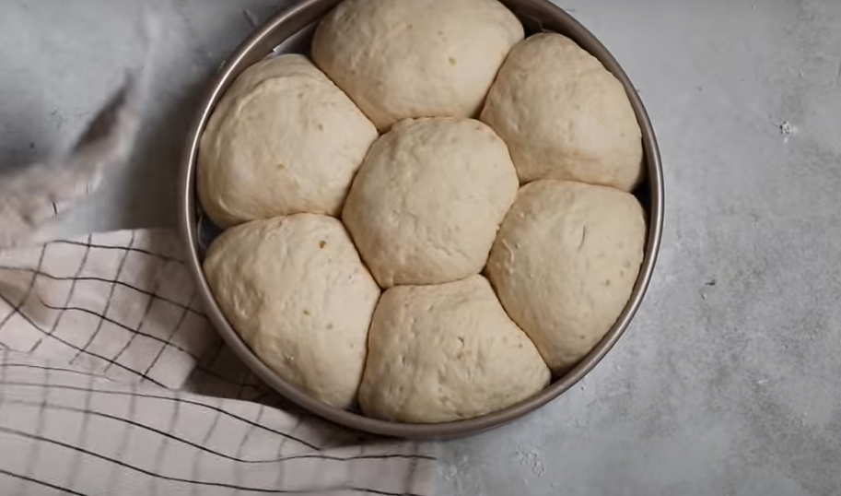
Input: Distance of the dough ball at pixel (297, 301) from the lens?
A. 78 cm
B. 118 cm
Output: A
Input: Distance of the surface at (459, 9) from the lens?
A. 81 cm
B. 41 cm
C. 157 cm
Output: A
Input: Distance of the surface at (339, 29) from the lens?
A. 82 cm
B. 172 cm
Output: A
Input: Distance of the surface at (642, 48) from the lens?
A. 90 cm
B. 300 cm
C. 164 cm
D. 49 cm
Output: A
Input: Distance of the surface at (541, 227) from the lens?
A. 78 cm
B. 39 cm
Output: A
